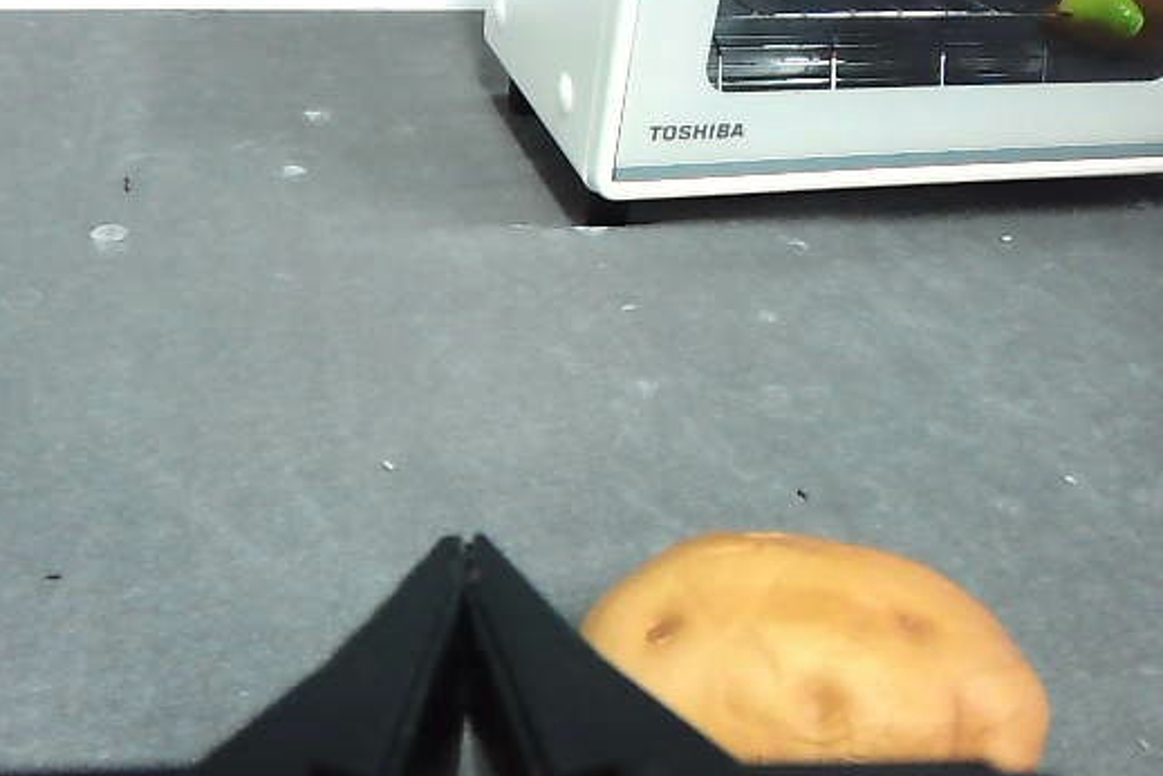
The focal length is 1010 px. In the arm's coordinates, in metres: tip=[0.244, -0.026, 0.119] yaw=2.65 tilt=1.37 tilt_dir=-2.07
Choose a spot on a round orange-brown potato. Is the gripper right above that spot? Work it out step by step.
Round orange-brown potato: at (792, 644)
Where the gripper would land: below the image
Offset right in the image ≈ 0.063 m
Offset up in the image ≈ 0.046 m
Image right, in the arm's axes = (cos(yaw), sin(yaw)) = (cos(2.65), sin(2.65)) = (-0.882, 0.472)
Image up, in the arm's axes = (-sin(yaw), cos(yaw)) = (-0.472, -0.882)
Move = offset right * image right + offset up * image up = 0.063 * (-0.882, 0.472) + 0.046 * (-0.472, -0.882) = (-0.077, -0.011) m
Goal = tip + move = (0.244, -0.026) + (-0.077, -0.011) = (0.167, -0.037) m
Length of the move = sqrt((-0.077)^2 + (-0.011)^2) = 0.078 m
Lined up (within 0.02 m)? 0.078 >= 0.02, so no
